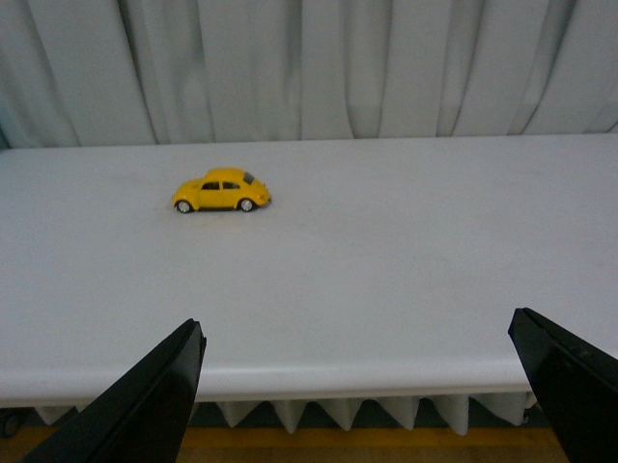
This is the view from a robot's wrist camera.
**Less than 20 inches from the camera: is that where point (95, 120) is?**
No

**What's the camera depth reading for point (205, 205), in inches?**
Roughly 19.1 inches.

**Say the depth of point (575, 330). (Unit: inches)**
I'd say 12.7 inches.

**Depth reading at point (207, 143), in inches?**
The camera is 27.8 inches from point (207, 143).

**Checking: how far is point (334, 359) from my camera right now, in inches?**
Depth: 11.9 inches.

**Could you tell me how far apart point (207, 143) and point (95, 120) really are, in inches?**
Looks like 7.6 inches.

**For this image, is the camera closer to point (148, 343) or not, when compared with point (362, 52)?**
Yes

